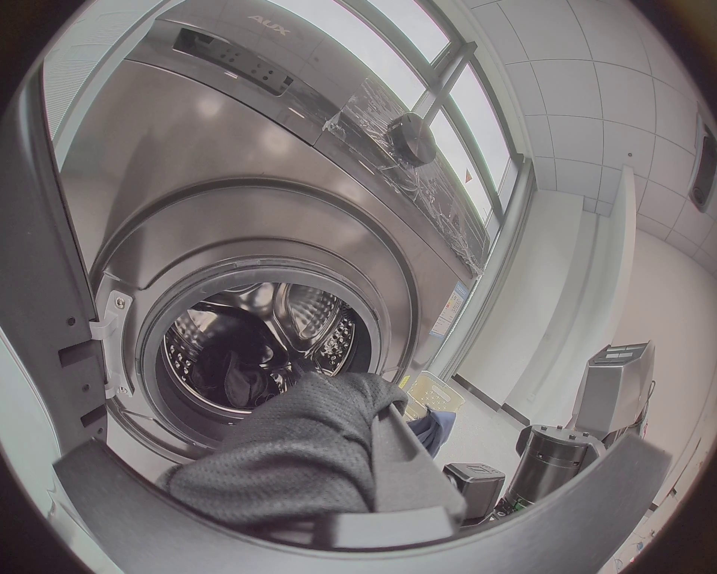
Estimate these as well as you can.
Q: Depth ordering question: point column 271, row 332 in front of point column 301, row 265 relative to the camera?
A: No.
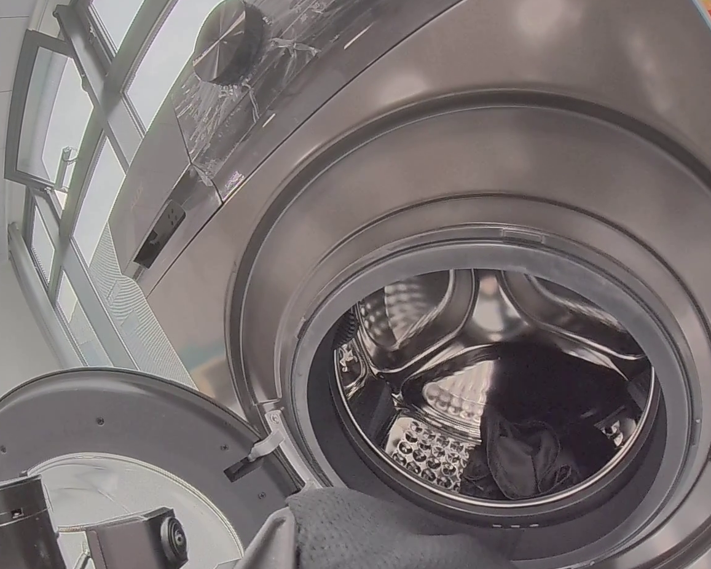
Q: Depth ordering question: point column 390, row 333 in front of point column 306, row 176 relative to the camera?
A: No.
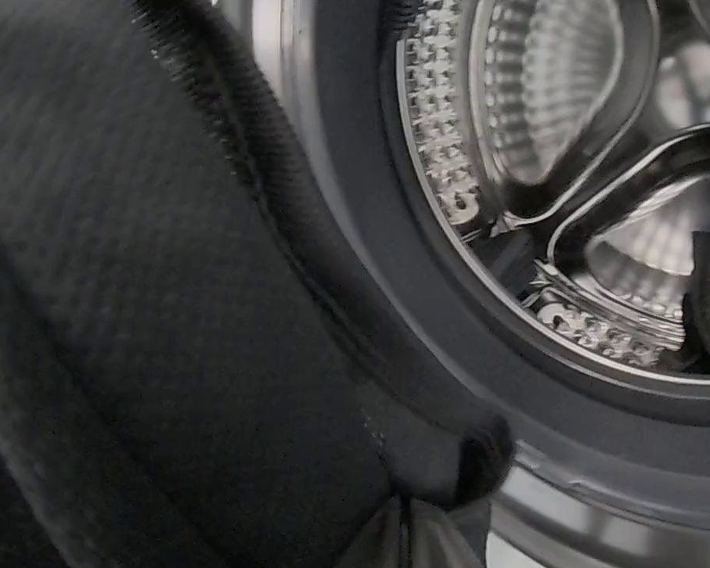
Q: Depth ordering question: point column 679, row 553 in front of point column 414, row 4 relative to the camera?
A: Yes.
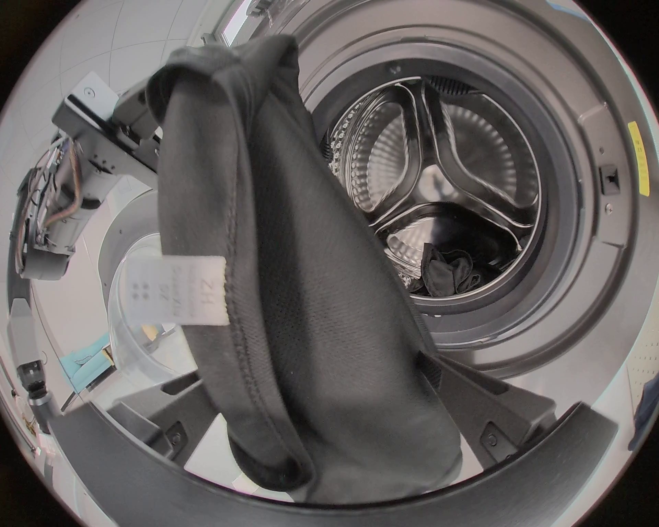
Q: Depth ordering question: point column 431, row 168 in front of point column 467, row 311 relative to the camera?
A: No.
